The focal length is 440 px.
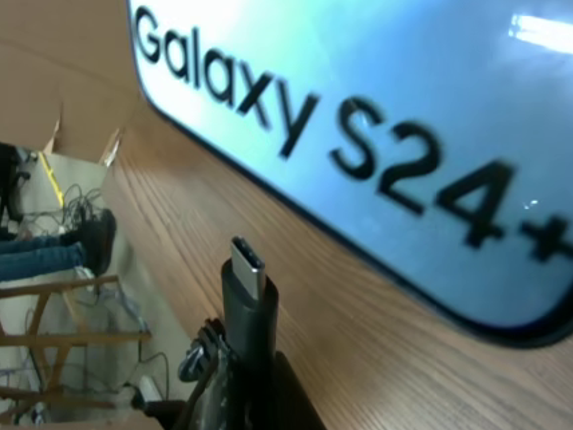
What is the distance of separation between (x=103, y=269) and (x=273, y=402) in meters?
2.60

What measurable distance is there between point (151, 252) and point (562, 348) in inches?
20.94

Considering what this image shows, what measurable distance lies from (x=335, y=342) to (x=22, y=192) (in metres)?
3.75

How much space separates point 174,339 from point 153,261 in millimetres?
1416

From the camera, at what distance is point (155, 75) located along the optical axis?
0.07m

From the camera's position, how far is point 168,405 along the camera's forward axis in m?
0.36

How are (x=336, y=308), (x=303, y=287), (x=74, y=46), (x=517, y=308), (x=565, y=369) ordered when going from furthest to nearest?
1. (x=74, y=46)
2. (x=303, y=287)
3. (x=336, y=308)
4. (x=565, y=369)
5. (x=517, y=308)

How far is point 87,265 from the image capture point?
2.42 m

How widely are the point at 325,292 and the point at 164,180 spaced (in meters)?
0.34

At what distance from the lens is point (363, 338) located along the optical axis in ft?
1.37

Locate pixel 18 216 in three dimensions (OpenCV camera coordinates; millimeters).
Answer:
(-2191, 11, 3405)

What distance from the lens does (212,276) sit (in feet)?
1.85

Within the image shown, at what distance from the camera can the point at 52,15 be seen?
602 millimetres

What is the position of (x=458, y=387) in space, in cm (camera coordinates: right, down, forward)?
(13.9, 14.0, 35.8)

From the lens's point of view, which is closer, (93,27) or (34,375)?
(93,27)

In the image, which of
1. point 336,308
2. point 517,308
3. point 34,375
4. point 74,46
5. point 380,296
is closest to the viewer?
point 517,308

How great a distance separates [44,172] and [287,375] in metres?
3.65

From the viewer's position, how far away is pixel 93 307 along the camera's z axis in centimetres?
245.4

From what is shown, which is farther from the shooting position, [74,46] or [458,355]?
[74,46]

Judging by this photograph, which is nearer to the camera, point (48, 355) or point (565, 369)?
point (565, 369)

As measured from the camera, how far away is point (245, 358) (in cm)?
8.2

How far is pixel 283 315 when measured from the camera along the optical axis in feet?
1.58

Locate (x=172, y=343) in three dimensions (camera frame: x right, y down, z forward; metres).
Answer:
(-0.524, 0.587, 1.958)
